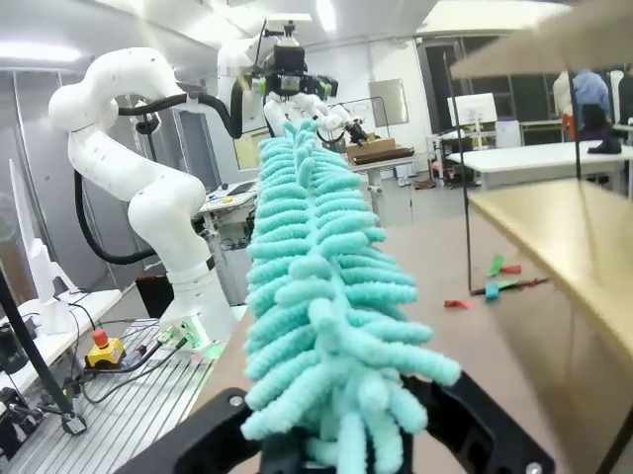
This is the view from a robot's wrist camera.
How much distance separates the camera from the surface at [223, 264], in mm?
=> 2294 mm
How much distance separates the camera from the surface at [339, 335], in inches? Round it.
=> 4 in
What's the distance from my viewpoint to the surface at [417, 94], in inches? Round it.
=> 226 in
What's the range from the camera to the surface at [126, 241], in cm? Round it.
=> 396 cm
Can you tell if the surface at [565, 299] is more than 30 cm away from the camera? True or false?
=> True
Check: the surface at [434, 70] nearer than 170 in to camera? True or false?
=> False
